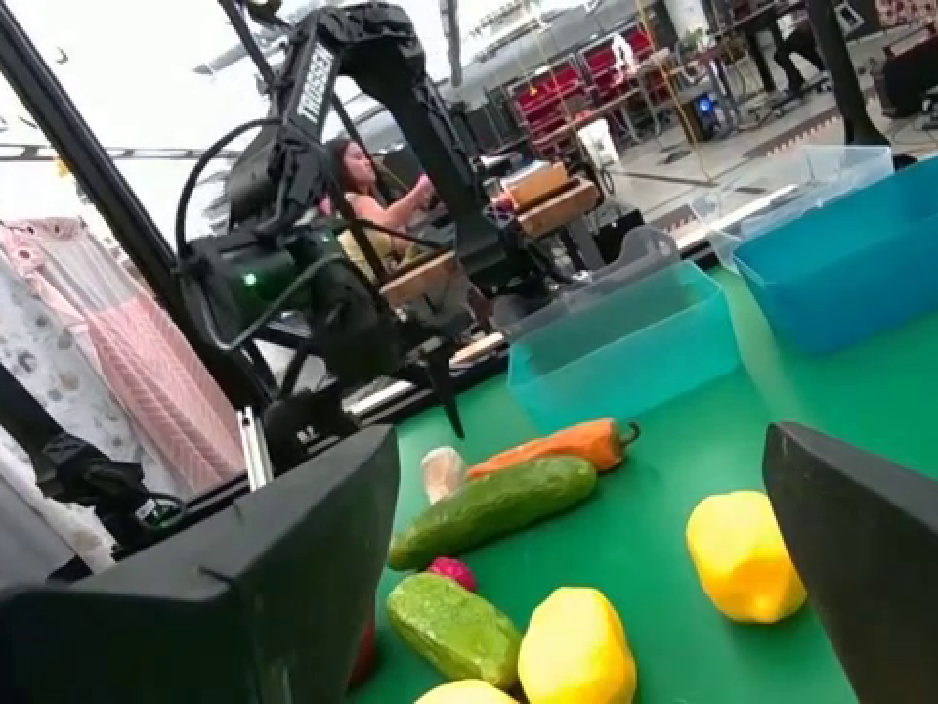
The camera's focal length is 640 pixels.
(1) Which of the two, the blue tub located at 634,351 or the carrot, is closer to the gripper's fingertips right now?
Solution: the carrot
(2) In this photo, which way must the green cucumber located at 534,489 travel vertically to reach the blue tub located at 634,351: up or down?
Solution: up
(3) gripper goes 60cm forward, fingertips short of the green cucumber?
Solution: no
